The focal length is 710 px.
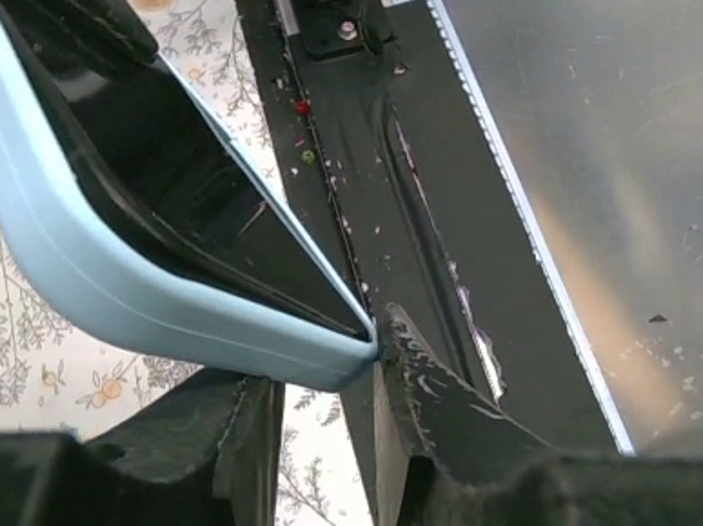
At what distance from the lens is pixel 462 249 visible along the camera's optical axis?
0.483 meters

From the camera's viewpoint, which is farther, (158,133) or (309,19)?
(309,19)

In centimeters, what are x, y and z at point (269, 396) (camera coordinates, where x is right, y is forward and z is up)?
(-1.2, 10.6, -2.0)

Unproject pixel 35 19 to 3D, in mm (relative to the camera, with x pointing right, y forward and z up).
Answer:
(-62, 134, 48)

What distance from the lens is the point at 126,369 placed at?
45.7cm

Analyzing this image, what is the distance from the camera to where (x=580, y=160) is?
0.509 meters

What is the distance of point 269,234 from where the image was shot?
0.122 meters

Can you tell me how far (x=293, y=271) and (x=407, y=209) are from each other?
0.384m

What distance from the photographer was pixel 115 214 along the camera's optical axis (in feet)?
0.266

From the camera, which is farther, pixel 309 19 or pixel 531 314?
pixel 309 19

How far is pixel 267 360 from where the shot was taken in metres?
0.107

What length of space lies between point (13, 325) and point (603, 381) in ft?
1.264

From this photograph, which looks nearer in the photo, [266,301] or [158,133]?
[266,301]

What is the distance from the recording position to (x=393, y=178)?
0.508 m

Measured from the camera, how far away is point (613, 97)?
530 millimetres

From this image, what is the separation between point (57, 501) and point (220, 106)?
0.524 meters

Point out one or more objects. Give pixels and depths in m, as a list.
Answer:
- dark phone [173,175]: 0.123 m
